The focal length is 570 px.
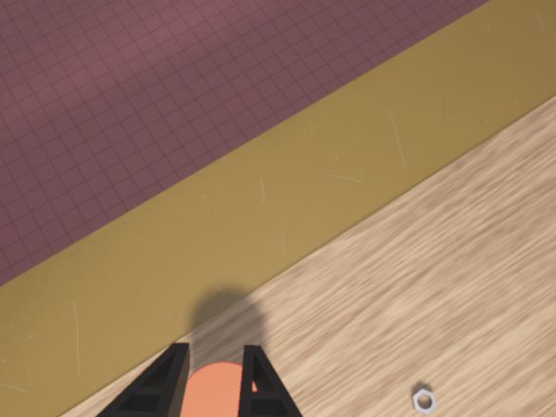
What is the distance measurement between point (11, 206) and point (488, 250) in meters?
1.04

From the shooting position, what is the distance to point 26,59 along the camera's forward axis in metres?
1.29

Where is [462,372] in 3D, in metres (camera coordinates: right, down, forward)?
(0.115, 0.103, 0.356)

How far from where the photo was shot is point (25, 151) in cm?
120.9

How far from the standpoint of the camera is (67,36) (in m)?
1.31

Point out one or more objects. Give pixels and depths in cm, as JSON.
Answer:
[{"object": "nut", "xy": [429, 396], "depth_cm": 34.6}, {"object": "cylinder", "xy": [212, 403], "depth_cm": 28.9}]

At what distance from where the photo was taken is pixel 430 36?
44.4 cm

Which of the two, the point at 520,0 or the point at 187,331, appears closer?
the point at 187,331

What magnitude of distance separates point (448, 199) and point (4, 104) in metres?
1.14

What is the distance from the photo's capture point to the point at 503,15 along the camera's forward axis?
45.1 cm

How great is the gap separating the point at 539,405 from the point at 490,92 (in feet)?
0.72

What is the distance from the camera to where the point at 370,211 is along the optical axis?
15.54 inches

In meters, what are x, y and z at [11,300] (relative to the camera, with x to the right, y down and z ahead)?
(-0.175, 0.060, 0.373)

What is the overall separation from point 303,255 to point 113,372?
143mm

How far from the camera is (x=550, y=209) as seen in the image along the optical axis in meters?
0.39

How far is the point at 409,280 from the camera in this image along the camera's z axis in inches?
14.80
